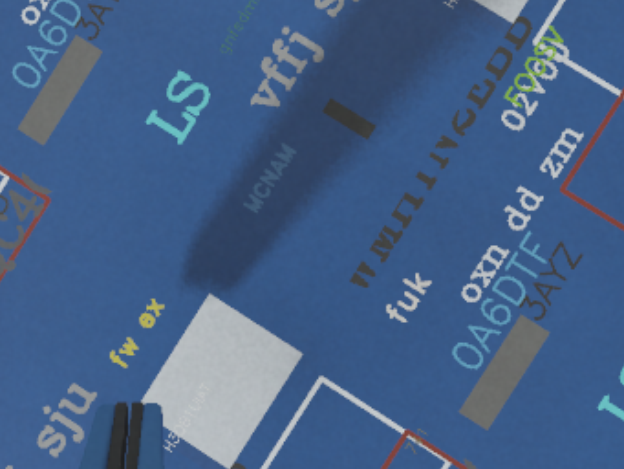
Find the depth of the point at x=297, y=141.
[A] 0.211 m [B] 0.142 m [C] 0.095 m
[B]
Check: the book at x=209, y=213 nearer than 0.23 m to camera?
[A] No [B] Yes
[B]
